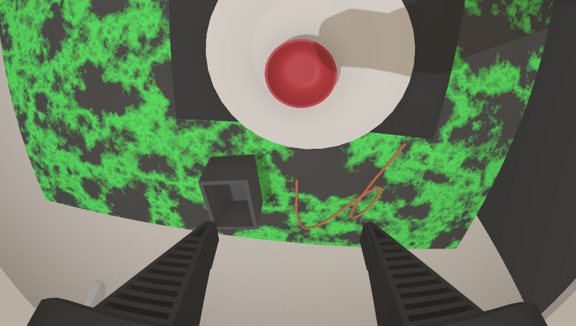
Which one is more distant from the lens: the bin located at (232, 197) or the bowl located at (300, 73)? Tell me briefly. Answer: The bin, I'd say.
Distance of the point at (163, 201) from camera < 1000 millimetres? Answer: Yes.
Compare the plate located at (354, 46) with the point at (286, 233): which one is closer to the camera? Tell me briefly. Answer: It looks like the plate located at (354, 46) is nearer.
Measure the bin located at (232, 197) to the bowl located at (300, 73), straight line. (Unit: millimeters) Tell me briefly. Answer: Looks like 236 millimetres.
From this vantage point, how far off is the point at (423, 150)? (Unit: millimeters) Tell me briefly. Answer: Depth: 416 millimetres.
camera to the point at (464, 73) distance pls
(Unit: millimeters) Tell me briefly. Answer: 346 millimetres.
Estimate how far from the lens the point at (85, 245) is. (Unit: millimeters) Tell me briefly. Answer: It's about 2039 millimetres away.
